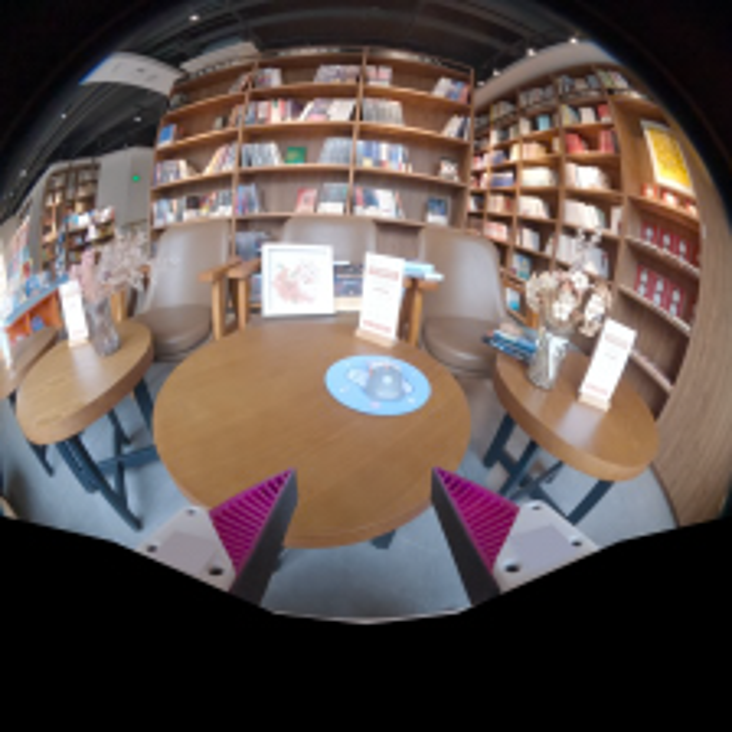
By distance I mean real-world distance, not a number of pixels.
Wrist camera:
The distance separating point (563,269) and point (485,397) is roughly 5.5 ft.
Behind point (465,285), at a greater camera distance, sits point (246,168), by 1.0 ft.
Checking point (289,348) against point (485,397), the farther from the camera turns out to be point (485,397).
When point (465,344) and point (563,269) are compared by camera distance, the farther is point (563,269).
Measured point to point, point (246,168) and point (465,344) are 6.3 ft apart.
The distance from the camera to point (197,246) is 3.6 ft.
distance from point (197,246) to point (289,348) is roughly 3.1 ft
